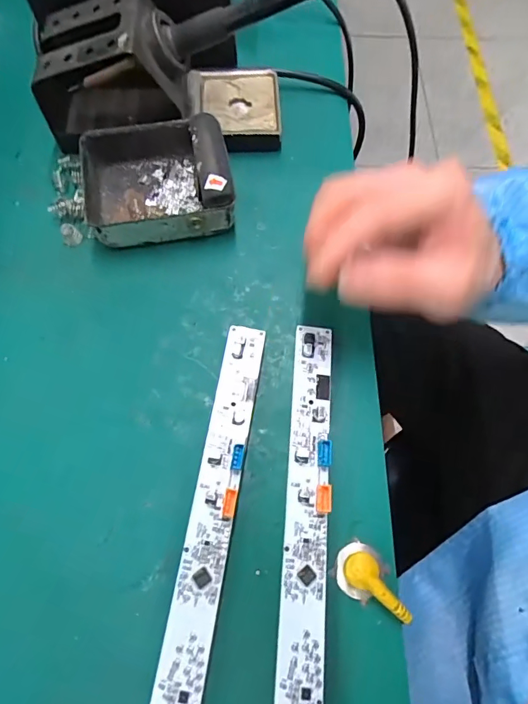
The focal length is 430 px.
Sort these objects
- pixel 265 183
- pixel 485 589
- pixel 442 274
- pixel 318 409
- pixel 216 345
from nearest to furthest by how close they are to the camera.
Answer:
pixel 442 274
pixel 318 409
pixel 216 345
pixel 265 183
pixel 485 589

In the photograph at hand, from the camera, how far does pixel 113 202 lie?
0.977 feet

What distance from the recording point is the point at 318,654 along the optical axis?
0.641 feet

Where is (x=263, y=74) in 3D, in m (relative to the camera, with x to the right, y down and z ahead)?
(-0.001, -0.212, 0.331)

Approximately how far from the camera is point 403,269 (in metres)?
0.204

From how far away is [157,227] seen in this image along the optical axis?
0.274 m

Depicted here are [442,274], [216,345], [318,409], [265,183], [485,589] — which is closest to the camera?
[442,274]

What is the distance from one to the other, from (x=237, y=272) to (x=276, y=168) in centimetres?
9.4

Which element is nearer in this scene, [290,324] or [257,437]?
[257,437]

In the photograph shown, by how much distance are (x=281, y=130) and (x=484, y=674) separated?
433mm

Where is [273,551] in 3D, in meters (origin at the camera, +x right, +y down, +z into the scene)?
(0.005, 0.102, 0.221)

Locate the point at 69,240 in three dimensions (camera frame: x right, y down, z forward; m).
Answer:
(-0.129, -0.074, 0.288)

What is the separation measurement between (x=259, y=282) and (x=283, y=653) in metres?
0.200

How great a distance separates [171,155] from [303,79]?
12.6cm

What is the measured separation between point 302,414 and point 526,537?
0.773ft

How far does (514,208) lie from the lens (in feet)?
0.786

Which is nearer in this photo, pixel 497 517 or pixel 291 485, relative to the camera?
pixel 291 485

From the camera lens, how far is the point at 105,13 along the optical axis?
0.916ft

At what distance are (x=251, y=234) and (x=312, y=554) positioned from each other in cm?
20.0

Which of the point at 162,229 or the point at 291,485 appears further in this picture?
the point at 162,229

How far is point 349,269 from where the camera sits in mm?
199

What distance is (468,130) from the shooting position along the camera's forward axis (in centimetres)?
128.8

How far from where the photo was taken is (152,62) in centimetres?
27.4
